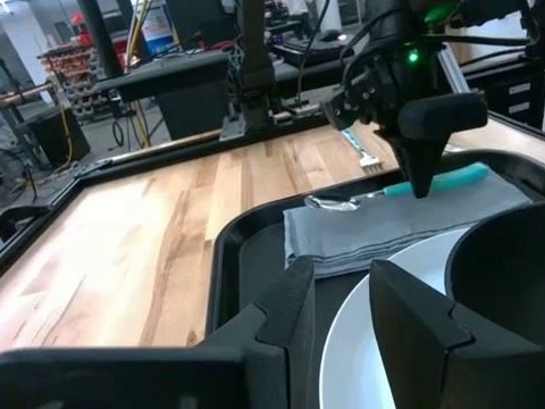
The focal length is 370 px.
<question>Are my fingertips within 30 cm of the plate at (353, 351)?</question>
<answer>Yes.</answer>
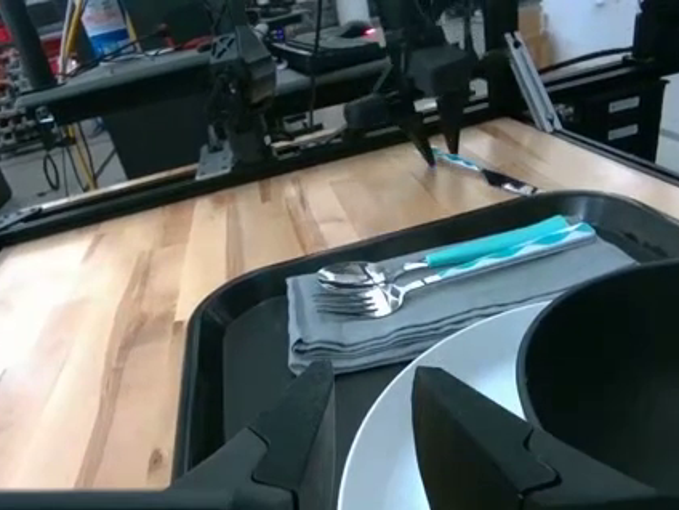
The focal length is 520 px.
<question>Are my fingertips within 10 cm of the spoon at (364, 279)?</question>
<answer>No.</answer>
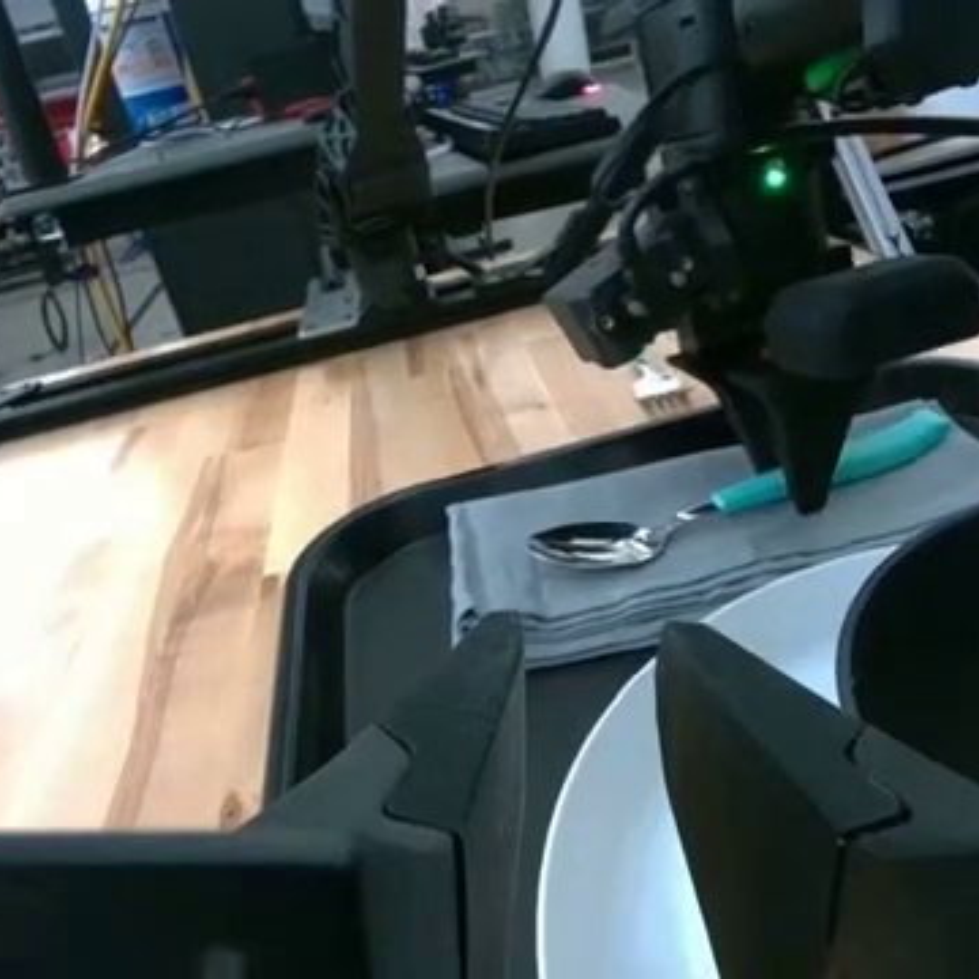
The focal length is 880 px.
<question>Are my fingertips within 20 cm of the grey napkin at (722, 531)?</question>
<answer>No.</answer>
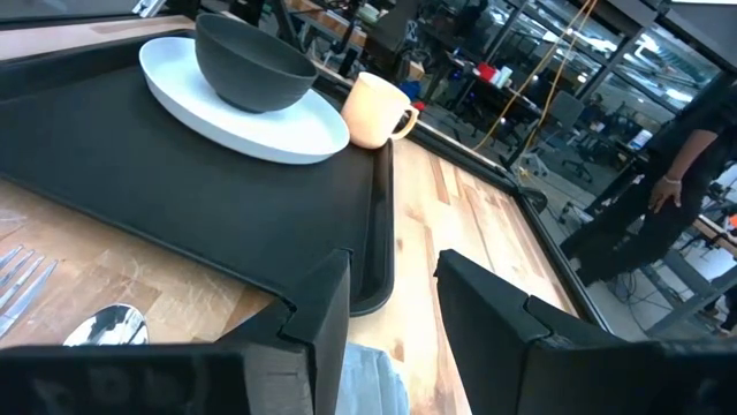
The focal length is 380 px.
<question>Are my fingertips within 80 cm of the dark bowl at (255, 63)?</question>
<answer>Yes.</answer>
